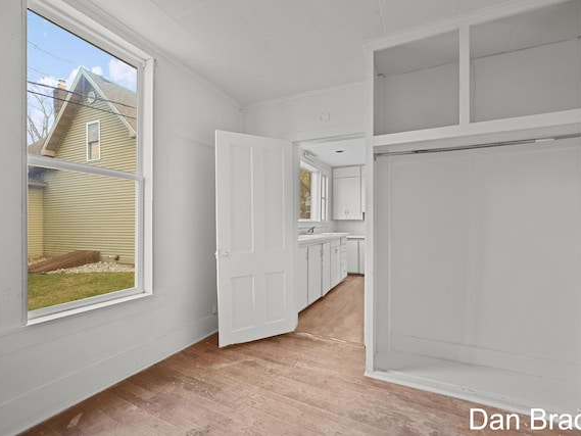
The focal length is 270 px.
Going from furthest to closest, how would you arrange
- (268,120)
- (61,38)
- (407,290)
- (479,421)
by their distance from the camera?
(268,120), (407,290), (61,38), (479,421)

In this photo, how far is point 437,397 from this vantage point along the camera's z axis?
1913 mm

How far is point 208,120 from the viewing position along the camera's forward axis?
3103 mm

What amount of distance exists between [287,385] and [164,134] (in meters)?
2.43

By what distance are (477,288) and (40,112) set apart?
355 centimetres

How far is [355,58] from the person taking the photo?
2.49 meters

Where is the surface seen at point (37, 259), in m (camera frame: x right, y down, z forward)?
(-1.64, 0.27, 1.88)

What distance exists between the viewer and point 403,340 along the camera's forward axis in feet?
8.50

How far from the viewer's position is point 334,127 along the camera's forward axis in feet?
9.87

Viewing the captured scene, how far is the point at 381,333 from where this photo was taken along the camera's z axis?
8.68 feet

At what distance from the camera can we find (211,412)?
1.86 m

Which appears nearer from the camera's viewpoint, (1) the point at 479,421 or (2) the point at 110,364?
(1) the point at 479,421

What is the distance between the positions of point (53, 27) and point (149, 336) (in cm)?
244

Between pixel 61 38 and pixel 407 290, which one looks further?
pixel 407 290

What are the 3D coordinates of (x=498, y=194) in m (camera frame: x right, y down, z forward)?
(1.77, -0.20, 2.23)

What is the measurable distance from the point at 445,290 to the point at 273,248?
5.74ft

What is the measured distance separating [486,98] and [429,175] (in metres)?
0.76

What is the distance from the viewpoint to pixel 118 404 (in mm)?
1960

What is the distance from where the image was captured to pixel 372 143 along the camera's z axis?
7.32 ft

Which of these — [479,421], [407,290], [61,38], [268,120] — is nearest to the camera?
[479,421]

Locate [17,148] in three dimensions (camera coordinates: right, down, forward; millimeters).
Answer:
(-1619, -415, 1735)

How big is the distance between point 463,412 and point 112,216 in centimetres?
297

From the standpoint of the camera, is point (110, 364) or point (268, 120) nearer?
point (110, 364)
